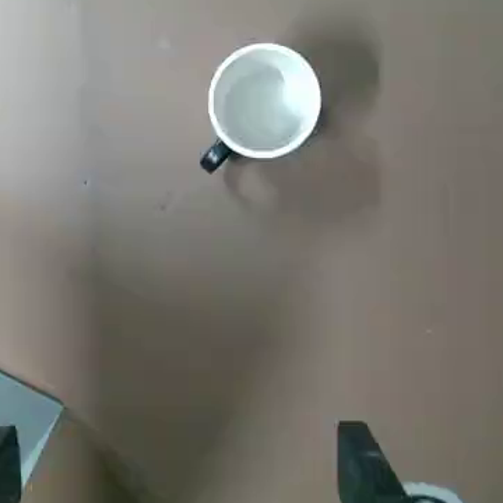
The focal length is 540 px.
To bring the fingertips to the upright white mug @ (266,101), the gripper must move 60 mm right, 146 mm up and 401 mm forward.
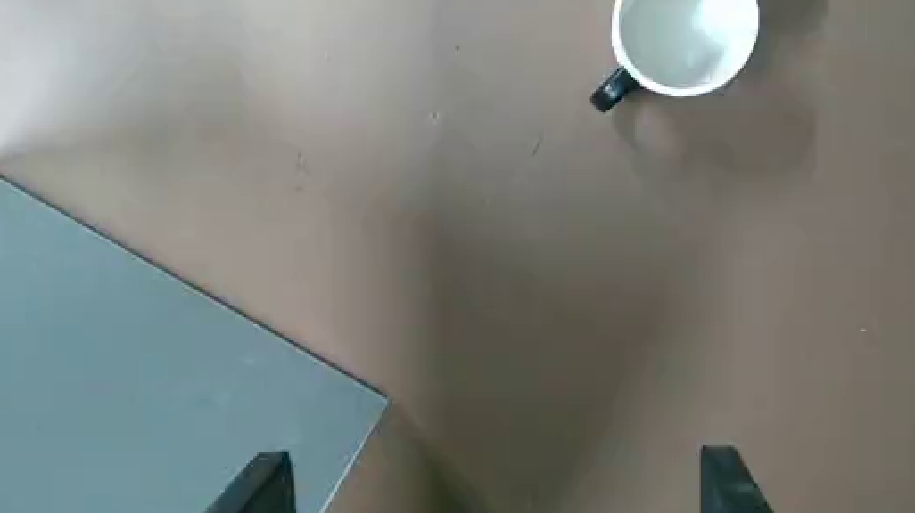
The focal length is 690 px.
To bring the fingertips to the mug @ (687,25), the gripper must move 119 mm right, 154 mm up and 393 mm forward.
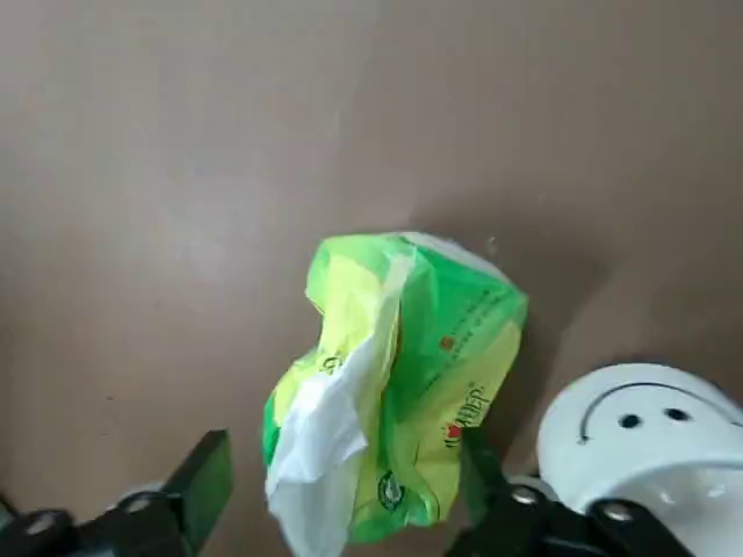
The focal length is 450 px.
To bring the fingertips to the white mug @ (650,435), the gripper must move 97 mm right, 7 mm up and 13 mm back.
